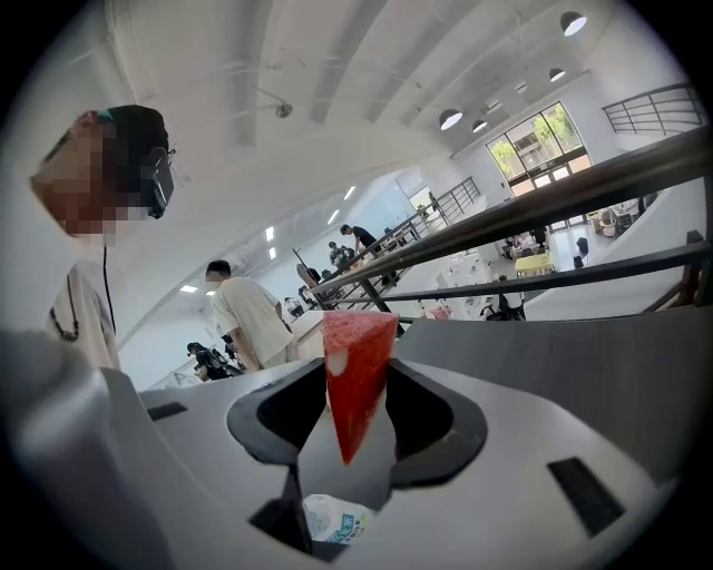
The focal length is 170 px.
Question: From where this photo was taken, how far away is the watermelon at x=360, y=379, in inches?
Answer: 3 in

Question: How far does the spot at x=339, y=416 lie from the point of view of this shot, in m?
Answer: 0.08 m

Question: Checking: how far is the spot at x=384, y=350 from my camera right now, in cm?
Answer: 9 cm

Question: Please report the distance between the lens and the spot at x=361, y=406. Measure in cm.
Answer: 8 cm

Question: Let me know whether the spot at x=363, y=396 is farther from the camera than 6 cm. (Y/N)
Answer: Y

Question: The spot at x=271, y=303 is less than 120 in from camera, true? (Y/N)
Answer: Y

